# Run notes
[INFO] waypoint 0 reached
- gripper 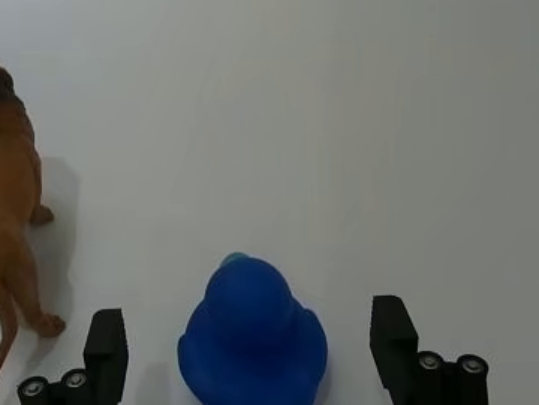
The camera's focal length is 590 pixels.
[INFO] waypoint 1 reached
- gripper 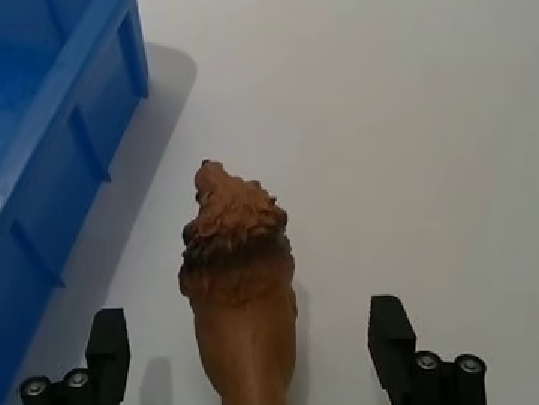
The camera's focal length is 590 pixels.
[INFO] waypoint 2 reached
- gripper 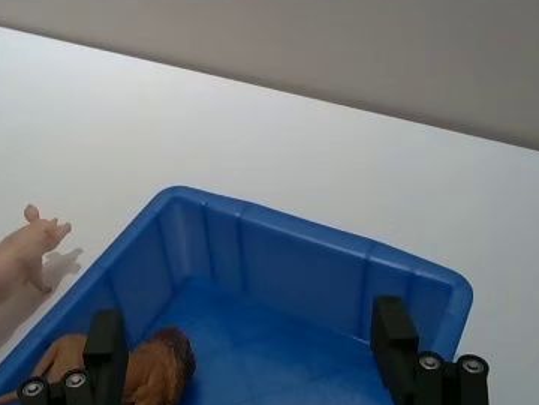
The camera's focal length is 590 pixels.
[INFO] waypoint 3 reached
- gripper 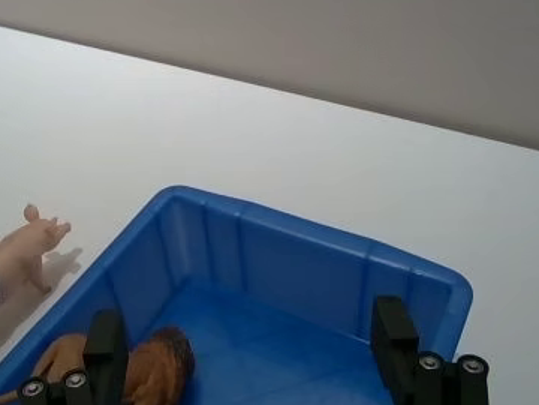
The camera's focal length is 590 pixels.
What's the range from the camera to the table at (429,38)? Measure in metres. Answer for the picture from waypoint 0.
From the lens, the table at (429,38) is about 0.304 meters away.
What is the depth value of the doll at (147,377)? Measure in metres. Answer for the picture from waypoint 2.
The distance between the lens and the doll at (147,377) is 0.291 meters.
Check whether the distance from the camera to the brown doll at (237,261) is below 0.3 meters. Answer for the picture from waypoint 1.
yes
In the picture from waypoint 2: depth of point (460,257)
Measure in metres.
The estimated depth of point (460,257) from the camera is 0.397 meters.
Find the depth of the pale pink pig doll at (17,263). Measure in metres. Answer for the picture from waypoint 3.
The pale pink pig doll at (17,263) appears at a camera distance of 0.351 meters.
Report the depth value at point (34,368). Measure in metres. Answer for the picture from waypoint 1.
From where the picture was taken, point (34,368) is about 0.202 meters away.
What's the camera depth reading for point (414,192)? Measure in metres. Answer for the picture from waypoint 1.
The camera depth at point (414,192) is 0.244 meters.
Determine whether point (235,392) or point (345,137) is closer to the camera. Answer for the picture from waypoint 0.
Looking at point (235,392) and point (345,137), the camera sits closer to point (235,392).
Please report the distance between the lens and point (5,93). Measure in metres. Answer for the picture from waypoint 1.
Point (5,93) has a depth from the camera of 0.258 meters.
